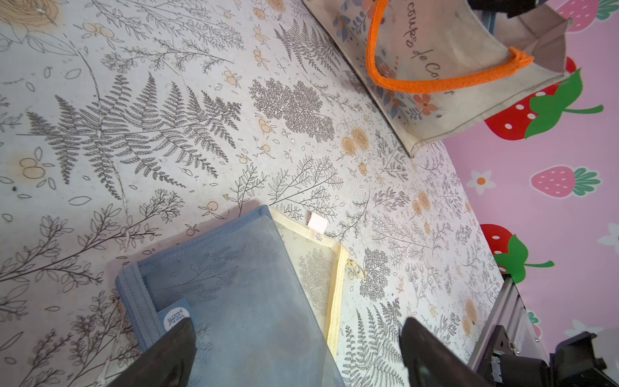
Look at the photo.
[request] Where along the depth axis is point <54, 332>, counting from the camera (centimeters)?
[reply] 11.5
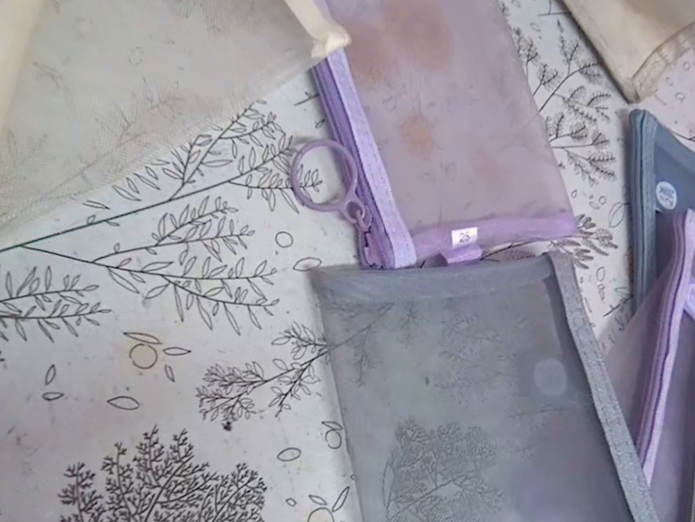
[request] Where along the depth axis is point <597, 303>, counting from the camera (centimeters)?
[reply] 28.9
